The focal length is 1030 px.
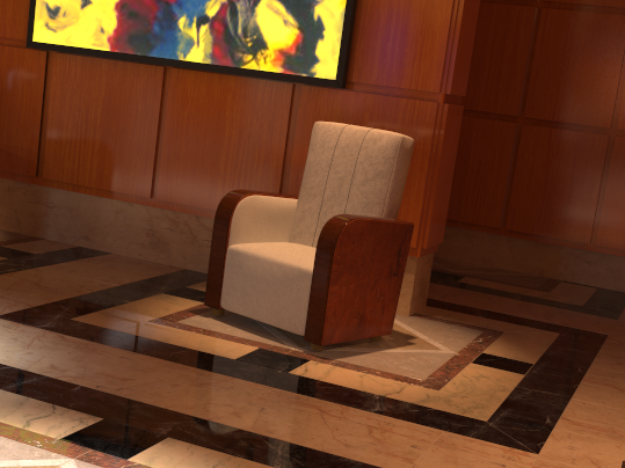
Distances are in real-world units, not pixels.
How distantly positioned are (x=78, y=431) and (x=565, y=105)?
492cm

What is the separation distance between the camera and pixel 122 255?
6.03 m

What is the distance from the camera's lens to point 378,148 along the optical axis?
474 cm

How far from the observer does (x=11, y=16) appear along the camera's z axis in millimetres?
6124

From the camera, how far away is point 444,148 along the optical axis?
533cm

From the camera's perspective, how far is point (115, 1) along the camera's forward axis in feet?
19.0

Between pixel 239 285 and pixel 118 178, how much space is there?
159 centimetres

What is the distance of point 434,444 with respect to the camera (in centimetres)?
346

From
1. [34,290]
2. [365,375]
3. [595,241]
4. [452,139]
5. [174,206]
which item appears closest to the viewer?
[365,375]

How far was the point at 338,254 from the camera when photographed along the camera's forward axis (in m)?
4.35

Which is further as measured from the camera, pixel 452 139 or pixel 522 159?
pixel 522 159

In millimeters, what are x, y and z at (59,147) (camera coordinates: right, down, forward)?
(-1503, -513, 6077)

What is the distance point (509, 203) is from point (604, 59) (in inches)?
45.8

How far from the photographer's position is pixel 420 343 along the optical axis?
15.9ft

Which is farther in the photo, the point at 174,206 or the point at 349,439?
the point at 174,206

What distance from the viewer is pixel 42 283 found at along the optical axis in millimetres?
5040

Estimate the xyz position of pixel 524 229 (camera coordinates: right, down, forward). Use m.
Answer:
(1.50, -0.03, 7.30)

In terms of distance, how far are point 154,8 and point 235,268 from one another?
180 cm

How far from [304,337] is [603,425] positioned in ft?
4.22

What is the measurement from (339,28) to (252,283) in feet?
4.94

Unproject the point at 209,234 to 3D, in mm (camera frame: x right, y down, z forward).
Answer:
(-585, 3, 5803)

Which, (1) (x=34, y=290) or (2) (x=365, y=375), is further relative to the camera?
(1) (x=34, y=290)

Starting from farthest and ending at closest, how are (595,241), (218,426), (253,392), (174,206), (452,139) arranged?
1. (595,241)
2. (174,206)
3. (452,139)
4. (253,392)
5. (218,426)
